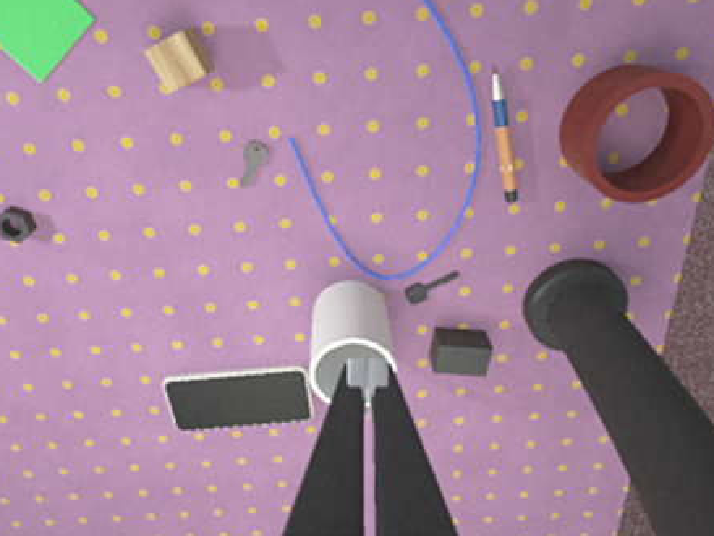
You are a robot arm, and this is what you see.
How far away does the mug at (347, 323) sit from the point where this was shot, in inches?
~17.1 inches.
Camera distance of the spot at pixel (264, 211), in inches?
~18.2 inches.
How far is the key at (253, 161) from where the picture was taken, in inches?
~17.3 inches.
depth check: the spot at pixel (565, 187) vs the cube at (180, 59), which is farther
The spot at pixel (565, 187).
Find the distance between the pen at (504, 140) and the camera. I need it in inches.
~17.0 inches.
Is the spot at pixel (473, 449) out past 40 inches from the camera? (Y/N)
N.
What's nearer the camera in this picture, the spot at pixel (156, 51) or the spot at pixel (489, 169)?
The spot at pixel (156, 51).
